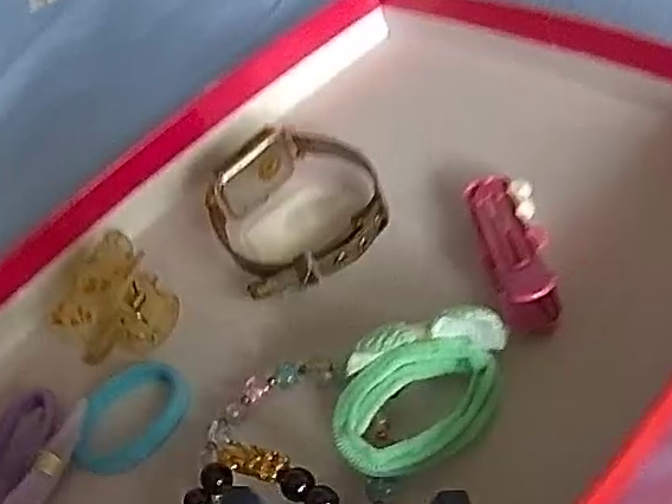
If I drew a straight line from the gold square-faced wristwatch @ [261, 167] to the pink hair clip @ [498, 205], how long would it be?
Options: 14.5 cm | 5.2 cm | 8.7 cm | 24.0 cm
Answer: 8.7 cm
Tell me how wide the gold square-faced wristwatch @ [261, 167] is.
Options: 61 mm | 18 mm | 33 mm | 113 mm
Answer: 61 mm
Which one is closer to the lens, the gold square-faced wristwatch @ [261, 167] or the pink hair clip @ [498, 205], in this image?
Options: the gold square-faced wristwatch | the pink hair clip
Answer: the pink hair clip
